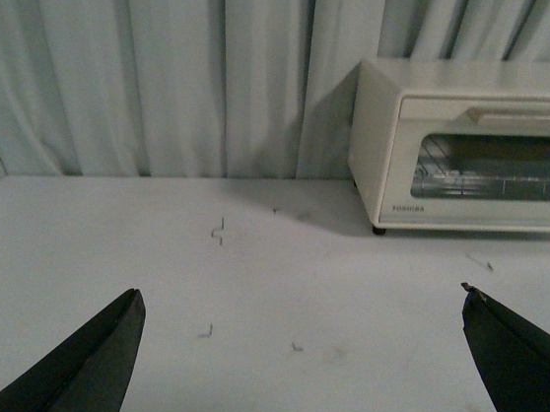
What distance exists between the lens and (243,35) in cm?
54.4

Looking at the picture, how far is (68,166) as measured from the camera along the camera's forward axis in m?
0.653

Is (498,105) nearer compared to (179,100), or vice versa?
(498,105)

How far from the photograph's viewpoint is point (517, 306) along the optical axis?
0.456 m

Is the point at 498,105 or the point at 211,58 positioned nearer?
the point at 498,105

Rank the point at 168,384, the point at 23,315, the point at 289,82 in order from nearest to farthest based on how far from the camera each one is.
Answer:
the point at 168,384, the point at 23,315, the point at 289,82

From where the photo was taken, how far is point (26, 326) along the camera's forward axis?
15.71 inches

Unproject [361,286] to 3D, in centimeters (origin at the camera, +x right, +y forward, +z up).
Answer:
(10.4, 47.9, -9.7)

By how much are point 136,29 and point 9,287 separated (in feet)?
1.217

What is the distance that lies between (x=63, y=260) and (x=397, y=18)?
1.840ft

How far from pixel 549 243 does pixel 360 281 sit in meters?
0.299

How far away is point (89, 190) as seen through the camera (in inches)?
24.86

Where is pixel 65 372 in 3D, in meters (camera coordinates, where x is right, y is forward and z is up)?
(-0.038, 0.069, -0.030)

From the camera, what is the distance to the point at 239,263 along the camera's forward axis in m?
0.504

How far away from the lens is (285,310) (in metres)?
0.440

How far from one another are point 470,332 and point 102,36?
1.931 ft

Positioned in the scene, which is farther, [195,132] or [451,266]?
[195,132]

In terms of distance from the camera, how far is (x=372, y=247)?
1.785 feet

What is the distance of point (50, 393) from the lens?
0.064m

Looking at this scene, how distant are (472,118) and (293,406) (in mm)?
356

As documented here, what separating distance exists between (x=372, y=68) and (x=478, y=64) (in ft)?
0.526

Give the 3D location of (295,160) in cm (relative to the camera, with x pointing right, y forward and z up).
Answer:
(3.3, 66.1, 7.6)

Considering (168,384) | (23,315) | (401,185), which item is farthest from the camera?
(401,185)
